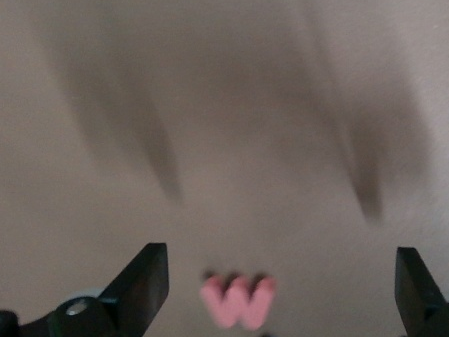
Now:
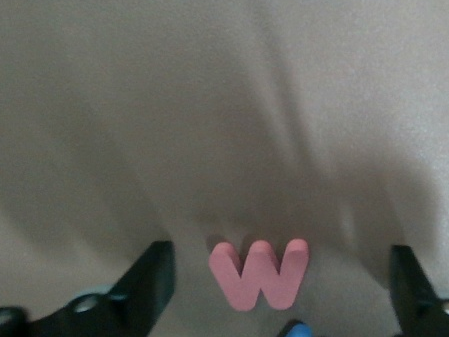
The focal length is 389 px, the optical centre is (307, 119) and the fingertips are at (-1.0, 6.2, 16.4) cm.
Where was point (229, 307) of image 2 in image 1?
[213, 326]
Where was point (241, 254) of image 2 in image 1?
[225, 286]
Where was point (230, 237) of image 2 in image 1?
[218, 272]
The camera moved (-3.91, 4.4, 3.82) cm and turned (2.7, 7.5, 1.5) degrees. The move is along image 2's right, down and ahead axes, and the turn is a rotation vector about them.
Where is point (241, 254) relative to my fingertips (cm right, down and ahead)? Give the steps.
Match in image 1: (225, 286)
Lens distortion: small
With the camera's turn undone = (225, 286) rotated by (-2.7, -7.5, -1.5) degrees = (172, 318)
Parallax in x = 172 − 241 = -69 px
Pixels from centre = 172 − 307 = -135 px
Depth = (focal length × move right − pixels from centre × move ahead) ÷ parallax = (389 × (-3.91) − (-135) × 3.82) ÷ (-69) = (-1520.99 − (-515.7)) ÷ (-69) = -1005.29 ÷ (-69) = 14.6 cm
Right of the camera = (x − centre x) × depth ÷ focal length = (241 − 307) × 14.6 ÷ 389 = -2.5 cm
Down from the camera = (y − centre y) × depth ÷ focal length = (254 − 119) × 14.6 ÷ 389 = 5.1 cm
From the fingertips = (right, down, depth) − fingertips = (-2.5, 5.1, 14.6) − (-1.0, 6.2, 16.4) = (-1.5, -1.1, -1.8) cm
Between the fingers? maybe
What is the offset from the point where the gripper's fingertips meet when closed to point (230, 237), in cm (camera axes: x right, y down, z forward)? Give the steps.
Match in image 1: (218, 272)
Lens distortion: small
With the camera's turn undone = (218, 272) rotated by (-2.7, -7.5, -1.5) degrees = (165, 303)
Parallax in y = 303 − 237 = 66 px
Pixels from centre = 303 − 119 = 184 px
Depth = (focal length × move down − pixels from centre × move ahead) ÷ parallax = (389 × 4.4 − 184 × 3.82) ÷ 66 = (1711.6 − 702.88) ÷ 66 = 1008.72 ÷ 66 = 15.3 cm
Right of the camera = (x − centre x) × depth ÷ focal length = (230 − 307) × 15.3 ÷ 389 = -3.0 cm
Down from the camera = (y − centre y) × depth ÷ focal length = (237 − 119) × 15.3 ÷ 389 = 4.6 cm
From the fingertips = (right, down, depth) − fingertips = (-3.0, 4.6, 15.3) − (-1.0, 6.2, 16.4) = (-2.0, -1.6, -1.1) cm
Between the fingers? maybe
